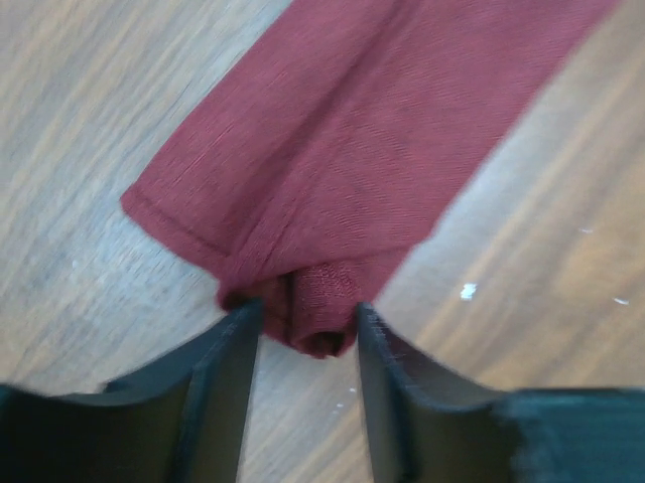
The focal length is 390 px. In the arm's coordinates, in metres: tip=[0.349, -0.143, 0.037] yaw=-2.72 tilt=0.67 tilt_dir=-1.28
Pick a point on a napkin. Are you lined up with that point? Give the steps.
Napkin: pixel (344, 151)
Where the gripper would land if lowered vertically: (307, 309)
Error right in the picture: about 0.014 m
Error up in the picture: about 0.058 m
Picture right, in the arm's axes = (cos(yaw), sin(yaw)) = (cos(-2.72), sin(-2.72)) = (-0.912, -0.409)
Picture up, in the arm's axes = (-sin(yaw), cos(yaw)) = (0.409, -0.912)
Move = error right * picture right + error up * picture up = 0.014 * (-0.912, -0.409) + 0.058 * (0.409, -0.912) = (0.011, -0.059) m
Target = tip + move = (0.349, -0.143) + (0.011, -0.059) = (0.360, -0.202) m
Length of the move = sqrt(0.011^2 + (-0.059)^2) = 0.060 m
Lined up (within 0.02 m)? 0.060 >= 0.02, so no
